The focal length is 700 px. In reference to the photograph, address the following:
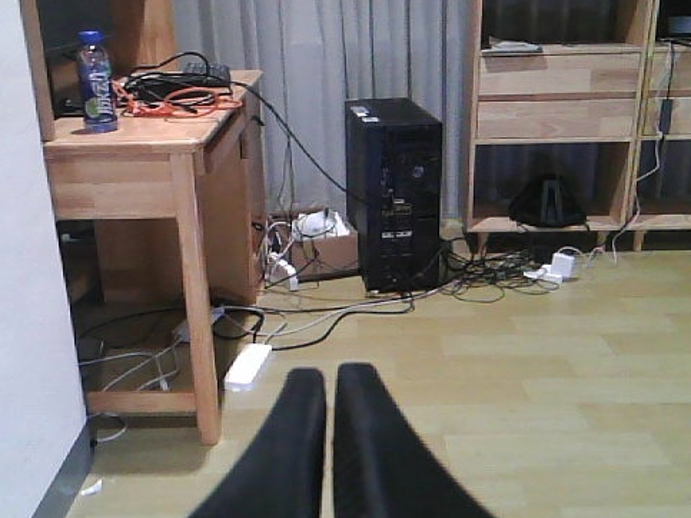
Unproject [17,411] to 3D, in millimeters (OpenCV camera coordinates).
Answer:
(-574, 267, 1248)

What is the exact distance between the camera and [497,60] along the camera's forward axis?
2477 mm

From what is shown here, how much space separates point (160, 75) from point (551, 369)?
4.301 feet

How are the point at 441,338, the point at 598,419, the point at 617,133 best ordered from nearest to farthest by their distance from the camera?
1. the point at 598,419
2. the point at 441,338
3. the point at 617,133

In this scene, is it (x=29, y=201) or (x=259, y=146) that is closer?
(x=29, y=201)

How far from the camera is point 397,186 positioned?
231.1 cm

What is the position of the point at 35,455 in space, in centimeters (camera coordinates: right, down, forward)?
(-57.4, 36.4, 132.1)

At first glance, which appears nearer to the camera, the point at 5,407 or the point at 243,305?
the point at 5,407

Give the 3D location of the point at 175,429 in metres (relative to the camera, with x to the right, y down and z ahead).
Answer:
(-0.411, 0.413, 1.721)

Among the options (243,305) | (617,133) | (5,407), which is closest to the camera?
(5,407)

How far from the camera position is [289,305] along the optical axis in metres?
2.366

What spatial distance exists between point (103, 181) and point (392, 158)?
3.488 ft

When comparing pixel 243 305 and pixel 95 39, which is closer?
pixel 95 39

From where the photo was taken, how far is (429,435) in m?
1.683

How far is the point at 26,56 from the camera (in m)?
1.295

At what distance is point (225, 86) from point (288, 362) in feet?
2.565

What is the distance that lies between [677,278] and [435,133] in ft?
3.372

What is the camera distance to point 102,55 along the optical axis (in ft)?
4.752

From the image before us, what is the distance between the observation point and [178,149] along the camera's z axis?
4.614 ft

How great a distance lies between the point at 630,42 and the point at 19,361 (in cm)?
227.8

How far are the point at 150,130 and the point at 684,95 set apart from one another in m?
1.922

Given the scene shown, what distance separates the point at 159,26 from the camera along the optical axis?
7.903 feet

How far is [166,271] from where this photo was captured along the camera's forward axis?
7.673 ft
